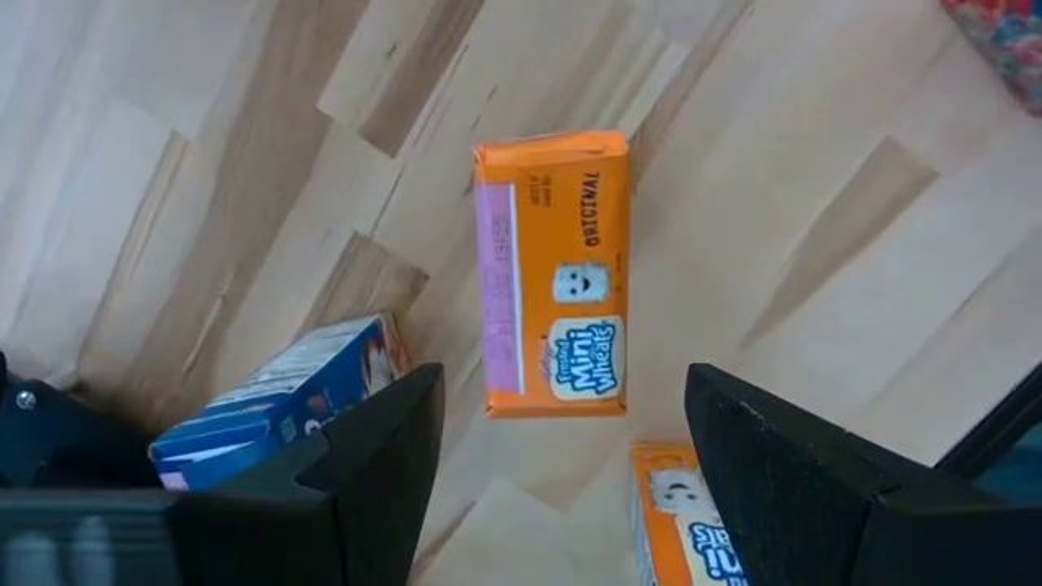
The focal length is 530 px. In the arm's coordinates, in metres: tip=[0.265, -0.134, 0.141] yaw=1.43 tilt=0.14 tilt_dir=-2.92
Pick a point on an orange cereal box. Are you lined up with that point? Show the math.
Orange cereal box: at (554, 272)
Where the gripper would land: (569, 349)
Error right in the image ~ -0.004 m
Error up in the image ~ 0.021 m
Image right, in the arm's axes = (cos(yaw), sin(yaw)) = (cos(1.43), sin(1.43)) = (0.140, 0.990)
Image up, in the arm's axes = (-sin(yaw), cos(yaw)) = (-0.990, 0.140)
Move = error right * image right + error up * image up = -0.004 * (0.140, 0.990) + 0.021 * (-0.990, 0.140) = (-0.021, -0.001) m
Goal = tip + move = (0.265, -0.134) + (-0.021, -0.001) = (0.244, -0.135) m
Distance to move = sqrt((-0.021)**2 + (-0.001)**2) = 0.021 m
Lined up (within 0.02 m)? 0.021 >= 0.02, so no
